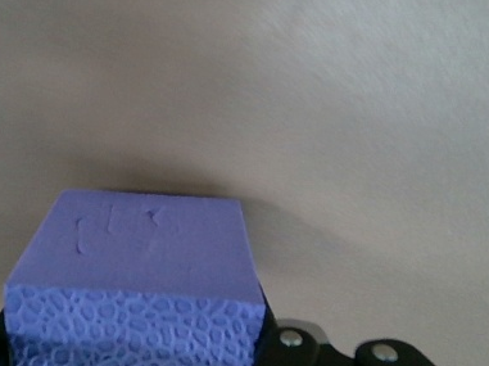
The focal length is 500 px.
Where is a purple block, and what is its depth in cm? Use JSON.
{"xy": [135, 303], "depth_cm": 11.2}
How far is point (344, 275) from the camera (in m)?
0.186
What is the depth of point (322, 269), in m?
0.186
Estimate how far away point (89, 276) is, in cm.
11.6
